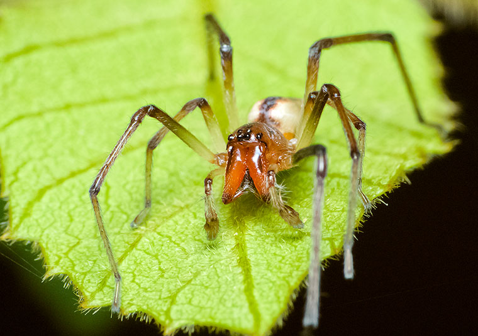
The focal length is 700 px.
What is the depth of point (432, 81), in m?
0.041
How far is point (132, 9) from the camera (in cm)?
4.4
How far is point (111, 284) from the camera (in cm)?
2.9
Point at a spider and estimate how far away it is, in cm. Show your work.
Pixel: (263, 152)
Opposite edges: (94, 210), (416, 99)
Span in pixels = sqrt((416 - 94)^2 + (210 - 99)^2) = 341 px
Real span ≈ 1.6 cm
Distance = focal length * real span / span in pixels = 700 * 1.6 / 341 = 3.3 cm
